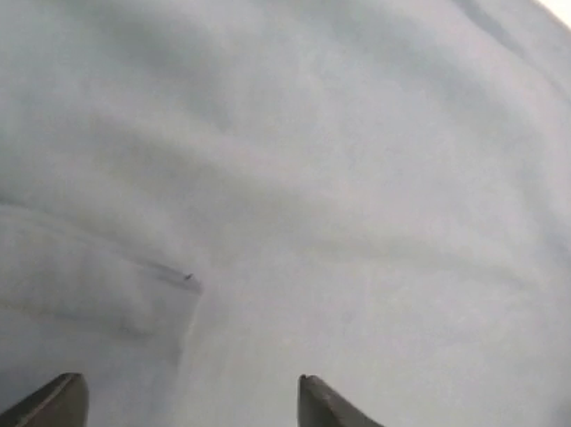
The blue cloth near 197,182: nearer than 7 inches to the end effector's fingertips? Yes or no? yes
